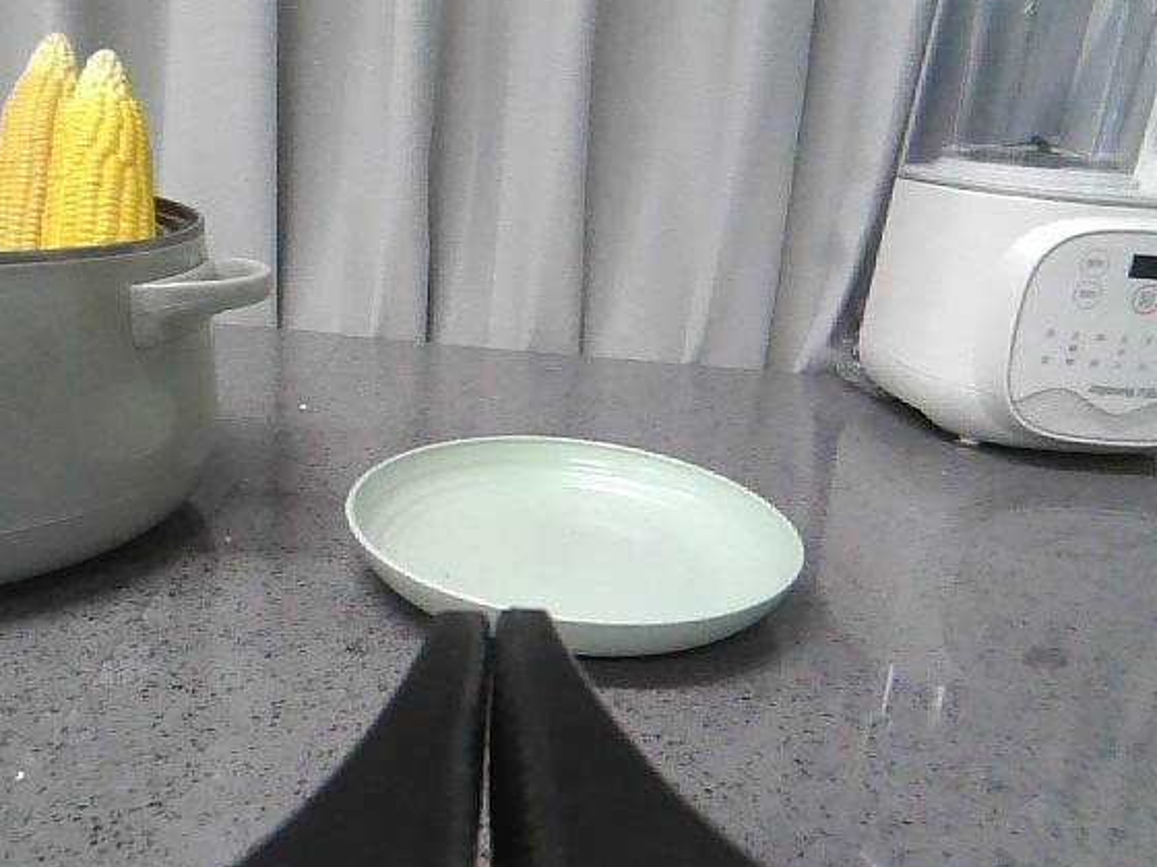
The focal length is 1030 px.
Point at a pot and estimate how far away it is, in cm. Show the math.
Position in the image: (25, 395)
Edge pixels: (20, 250), (74, 559)
Size in the image = sqrt((74 - 20)**2 + (559 - 250)**2) = 314 px
Actual size ~ 12.0 cm
Distance from the camera = focal length * actual size / size in the image = 1030 * 12.0 / 314 = 39.4 cm
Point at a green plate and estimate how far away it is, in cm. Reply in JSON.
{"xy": [649, 556], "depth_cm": 47.2}
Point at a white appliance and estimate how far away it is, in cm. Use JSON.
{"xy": [1013, 298], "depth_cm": 63.4}
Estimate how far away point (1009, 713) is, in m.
0.387
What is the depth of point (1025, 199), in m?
0.633
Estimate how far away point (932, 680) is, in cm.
40.3
